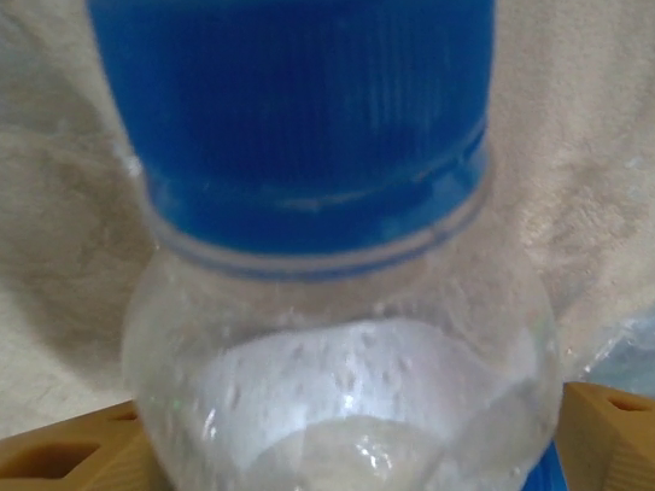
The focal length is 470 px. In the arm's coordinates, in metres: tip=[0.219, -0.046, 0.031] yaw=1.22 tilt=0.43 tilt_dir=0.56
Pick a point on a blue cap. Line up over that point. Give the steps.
Blue cap: pixel (304, 105)
Where the gripper would land: (344, 331)
Gap right in the image ≈ -0.006 m
Gap up in the image ≈ 0.060 m
Image right, in the arm's axes = (cos(yaw), sin(yaw)) = (cos(1.22), sin(1.22)) = (0.344, 0.939)
Image up, in the arm's axes = (-sin(yaw), cos(yaw)) = (-0.939, 0.344)
Move = gap right × image right + gap up × image up = -0.006 × (0.344, 0.939) + 0.060 × (-0.939, 0.344) = (-0.058, 0.015) m
Target = tip + move = (0.219, -0.046) + (-0.058, 0.015) = (0.161, -0.031) m
Length of the move = √((-0.058)² + 0.015²) = 0.060 m
Lined up already (within 0.02 m)? 0.060 ≥ 0.02, so no
